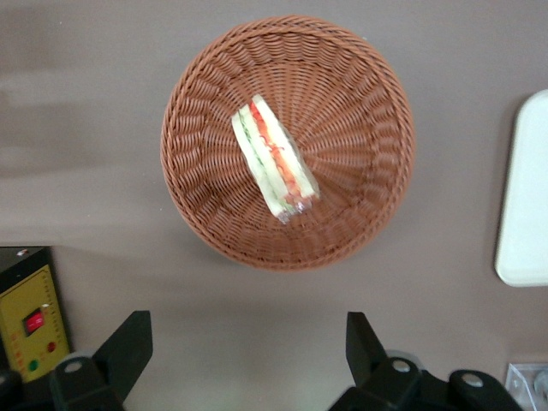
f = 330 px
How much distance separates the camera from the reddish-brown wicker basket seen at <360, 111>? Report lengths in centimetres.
The depth is 40.9cm.
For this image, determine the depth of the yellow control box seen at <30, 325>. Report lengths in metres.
About 0.439m from the camera.
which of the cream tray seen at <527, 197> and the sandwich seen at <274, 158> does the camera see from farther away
Looks like the cream tray.
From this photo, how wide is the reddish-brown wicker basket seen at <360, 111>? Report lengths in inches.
I'd estimate 11.4in.
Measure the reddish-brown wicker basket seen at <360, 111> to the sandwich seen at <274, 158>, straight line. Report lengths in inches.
About 5.6in apart.
